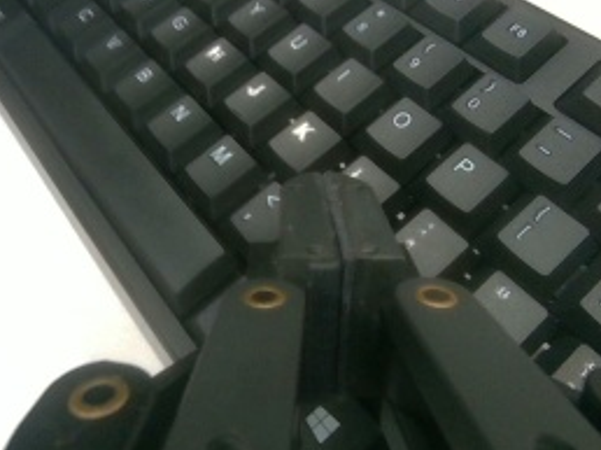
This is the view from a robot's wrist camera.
Turning the image 90 degrees clockwise, in which half would the space bar land, bottom or top?

top

If this photo were printed as a transparency, would the space bar appear on the left or right when viewed face-down?

right

